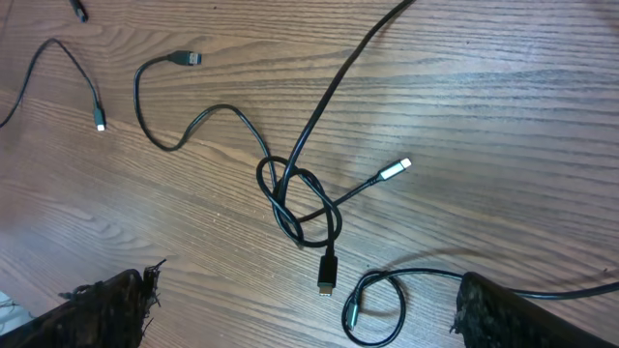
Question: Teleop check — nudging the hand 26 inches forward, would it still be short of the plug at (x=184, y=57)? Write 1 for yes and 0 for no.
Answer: 0

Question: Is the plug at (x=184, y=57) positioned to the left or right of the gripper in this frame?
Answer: left

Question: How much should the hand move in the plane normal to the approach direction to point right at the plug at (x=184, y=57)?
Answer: left 5.8 inches; up 1.6 inches

